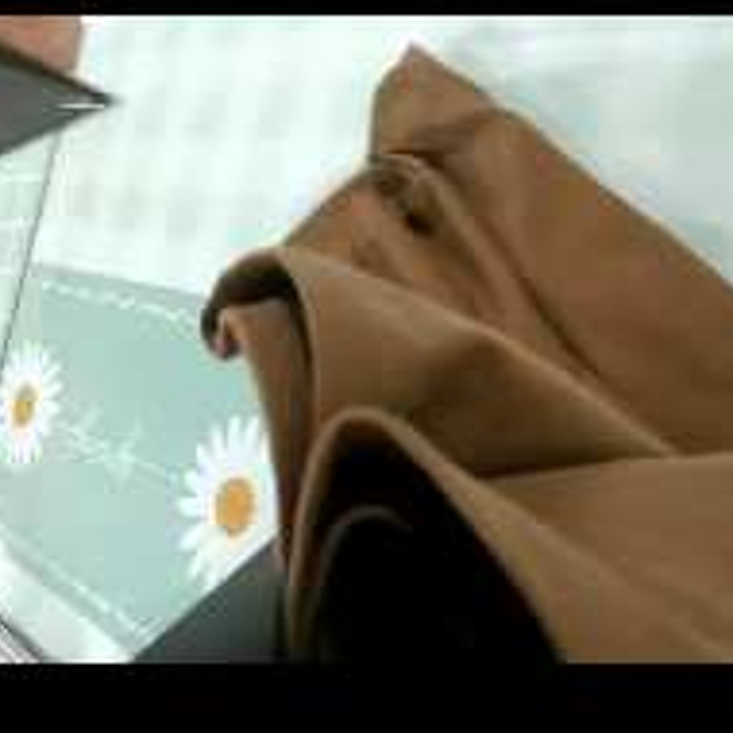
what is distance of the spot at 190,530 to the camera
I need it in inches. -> 24.2 in
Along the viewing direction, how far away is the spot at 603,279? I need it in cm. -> 42.0 cm
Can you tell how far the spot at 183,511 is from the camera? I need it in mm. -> 626 mm
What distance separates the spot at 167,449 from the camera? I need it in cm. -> 65.0 cm
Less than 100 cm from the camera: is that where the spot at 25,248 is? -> yes
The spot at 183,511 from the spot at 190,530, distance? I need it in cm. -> 1.8 cm
